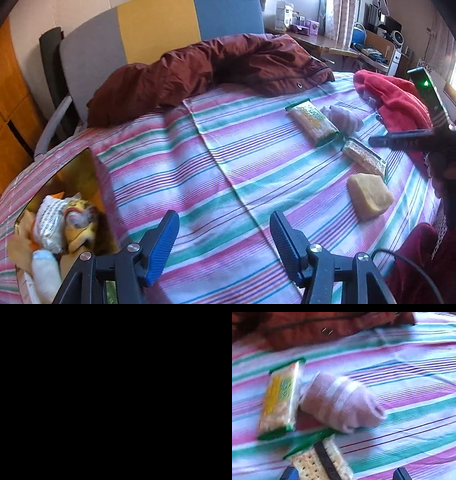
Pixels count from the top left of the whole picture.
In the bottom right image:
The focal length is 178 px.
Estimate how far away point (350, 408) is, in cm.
17.4
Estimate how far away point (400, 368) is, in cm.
24.8
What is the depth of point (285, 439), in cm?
20.1
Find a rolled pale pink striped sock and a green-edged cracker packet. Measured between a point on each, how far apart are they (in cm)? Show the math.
Rolled pale pink striped sock: at (343, 402), depth ≈ 17.4 cm
Green-edged cracker packet: at (282, 399), depth ≈ 19.5 cm
Difference across the image ≈ 7.1 cm
Depth difference = 19.5 - 17.4 = 2.1 cm
Total distance = √(difference across the image² + depth difference²) = √(7.1² + 2.1²) = 7.4 cm
